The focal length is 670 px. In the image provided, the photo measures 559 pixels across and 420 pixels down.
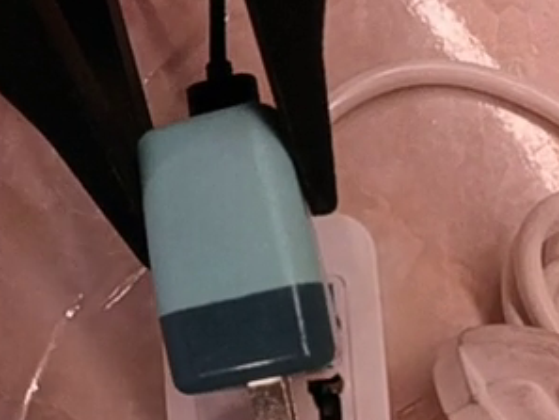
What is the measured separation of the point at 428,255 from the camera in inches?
6.66

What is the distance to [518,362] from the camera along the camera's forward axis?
129mm

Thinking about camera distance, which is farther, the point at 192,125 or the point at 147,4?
the point at 147,4

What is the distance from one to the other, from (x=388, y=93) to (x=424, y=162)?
22 mm

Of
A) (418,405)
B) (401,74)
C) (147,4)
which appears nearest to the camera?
(418,405)

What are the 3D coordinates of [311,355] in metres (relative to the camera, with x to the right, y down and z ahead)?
(0.005, 0.021, 0.097)

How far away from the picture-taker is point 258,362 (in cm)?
9.7

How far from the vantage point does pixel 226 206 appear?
0.339 feet

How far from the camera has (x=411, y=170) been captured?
0.575ft

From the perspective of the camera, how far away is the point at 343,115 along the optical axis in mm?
182

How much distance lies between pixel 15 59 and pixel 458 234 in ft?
0.388

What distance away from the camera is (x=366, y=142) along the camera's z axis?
0.179 m

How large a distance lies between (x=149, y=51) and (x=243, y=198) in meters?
0.111

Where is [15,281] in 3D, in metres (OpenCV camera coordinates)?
(-0.078, 0.020, 0.186)

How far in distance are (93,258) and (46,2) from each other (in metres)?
0.104

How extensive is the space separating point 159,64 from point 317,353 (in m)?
0.125

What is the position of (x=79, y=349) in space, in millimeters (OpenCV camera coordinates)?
(-56, 38, 178)

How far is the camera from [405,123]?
17.9cm

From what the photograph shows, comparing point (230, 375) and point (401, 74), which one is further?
point (401, 74)

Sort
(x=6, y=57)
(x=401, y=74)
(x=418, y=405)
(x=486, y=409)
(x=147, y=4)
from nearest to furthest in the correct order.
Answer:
(x=6, y=57), (x=486, y=409), (x=418, y=405), (x=401, y=74), (x=147, y=4)

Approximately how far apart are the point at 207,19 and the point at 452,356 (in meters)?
0.123

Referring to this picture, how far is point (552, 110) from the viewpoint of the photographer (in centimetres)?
17.3

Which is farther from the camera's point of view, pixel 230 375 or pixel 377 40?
pixel 377 40
